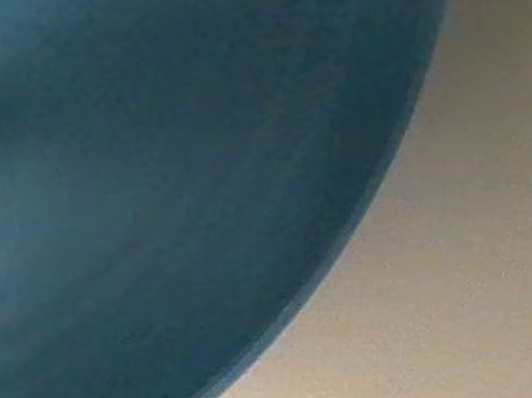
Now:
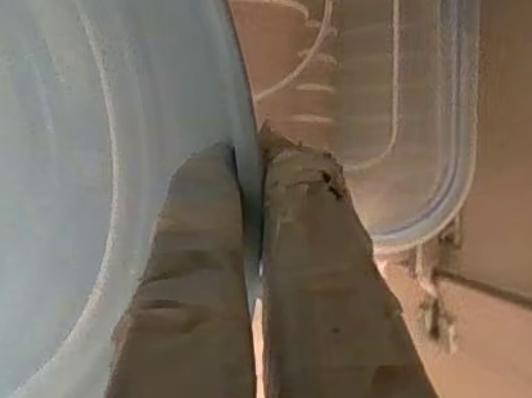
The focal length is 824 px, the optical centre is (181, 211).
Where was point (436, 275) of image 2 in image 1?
out of view
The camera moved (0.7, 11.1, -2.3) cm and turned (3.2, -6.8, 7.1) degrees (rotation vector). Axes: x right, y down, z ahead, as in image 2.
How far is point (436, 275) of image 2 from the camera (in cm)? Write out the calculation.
Same point in image 1: out of view, so can't triangulate
Depth by eye ≈ 47.6 cm
